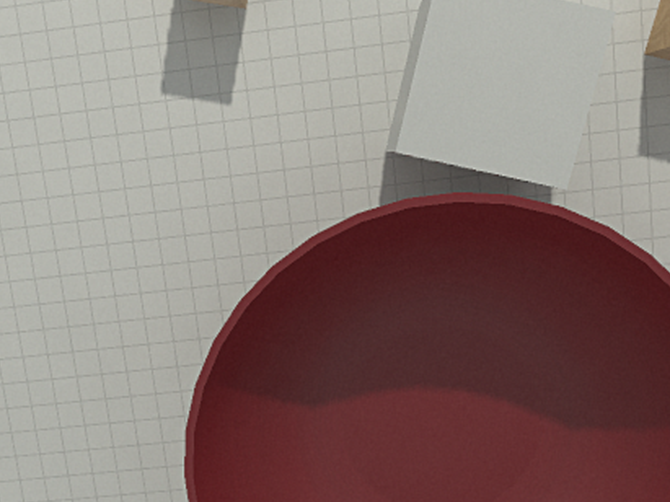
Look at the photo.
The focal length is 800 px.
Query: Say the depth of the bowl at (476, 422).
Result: 31.2 centimeters
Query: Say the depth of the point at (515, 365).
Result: 30.9 centimeters
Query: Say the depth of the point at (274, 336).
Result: 28.6 centimeters
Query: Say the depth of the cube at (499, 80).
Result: 24.7 centimeters
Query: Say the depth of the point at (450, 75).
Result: 24.6 centimeters
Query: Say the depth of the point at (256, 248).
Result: 30.7 centimeters
